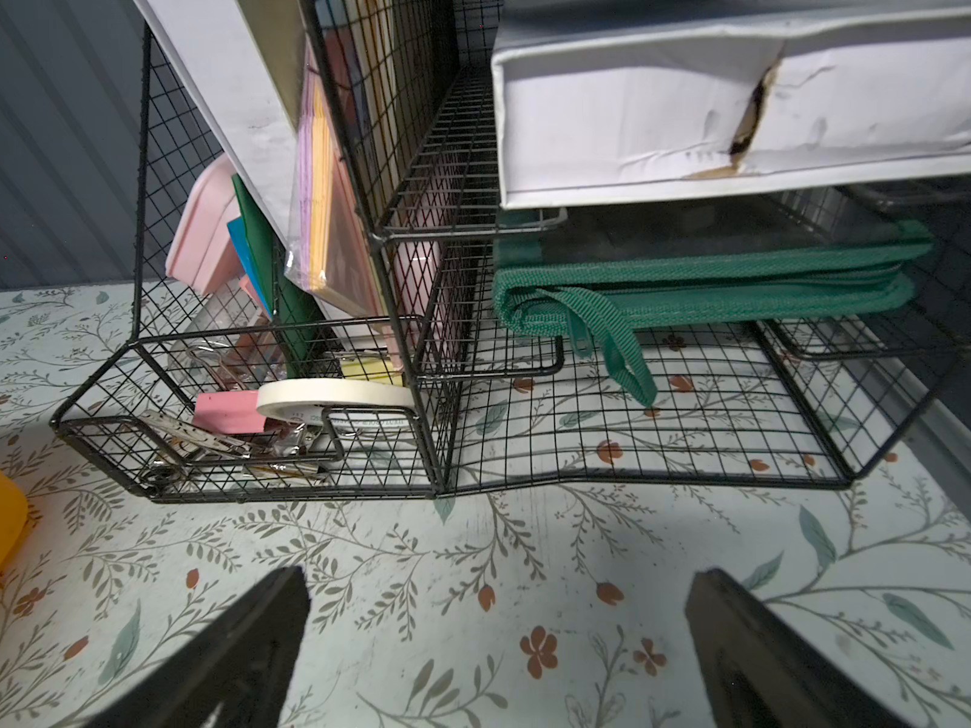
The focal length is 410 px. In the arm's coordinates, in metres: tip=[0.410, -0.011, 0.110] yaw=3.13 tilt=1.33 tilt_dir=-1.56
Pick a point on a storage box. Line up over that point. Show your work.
Storage box: pixel (654, 99)
Going straight down, the gripper lands at: (524, 707)
Error right in the image ~ 0.051 m
Error up in the image ~ 0.102 m
Image right, in the arm's axes = (cos(yaw), sin(yaw)) = (cos(3.13), sin(3.13)) = (-1.000, 0.012)
Image up, in the arm's axes = (-sin(yaw), cos(yaw)) = (-0.012, -1.000)
Move = error right * image right + error up * image up = 0.051 * (-1.000, 0.012) + 0.102 * (-0.012, -1.000) = (-0.052, -0.101) m
Goal = tip + move = (0.410, -0.011) + (-0.052, -0.101) = (0.358, -0.112) m
Distance to move = sqrt((-0.052)**2 + (-0.101)**2) = 0.114 m
Lined up to begin with (within 0.02 m)? 0.114 >= 0.02, so no
